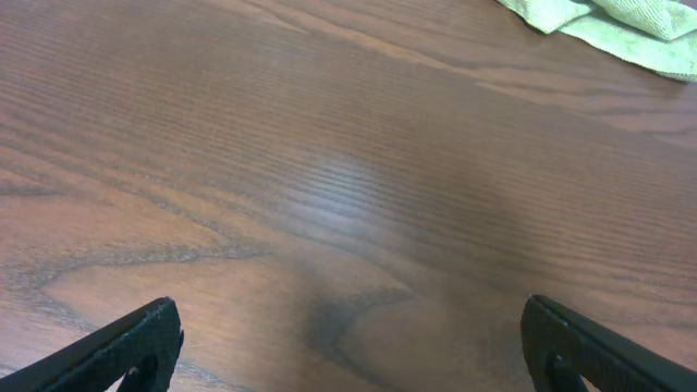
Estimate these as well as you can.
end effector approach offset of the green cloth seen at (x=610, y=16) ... 32.3 cm
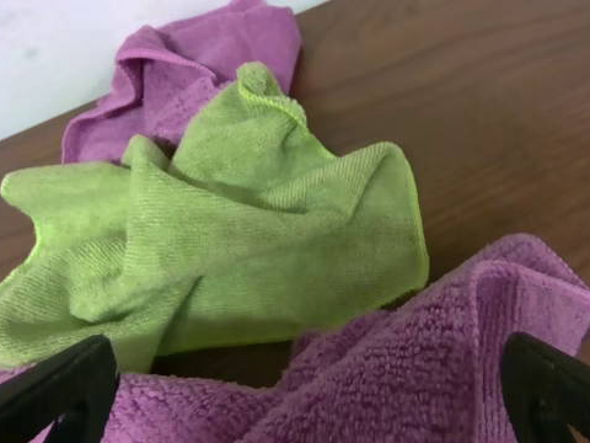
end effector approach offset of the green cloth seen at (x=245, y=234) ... 9.1 cm
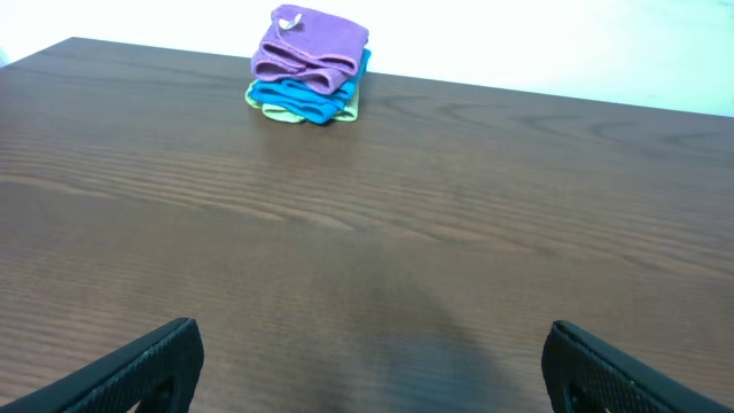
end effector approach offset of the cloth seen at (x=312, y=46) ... 37.5 cm
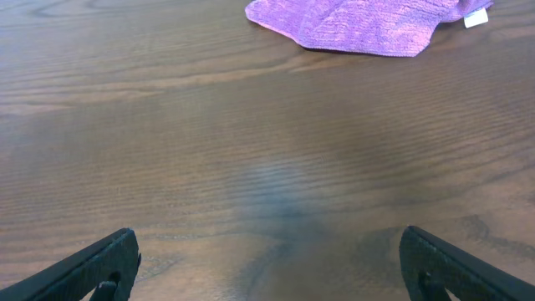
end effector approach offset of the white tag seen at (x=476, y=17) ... 26.5 cm
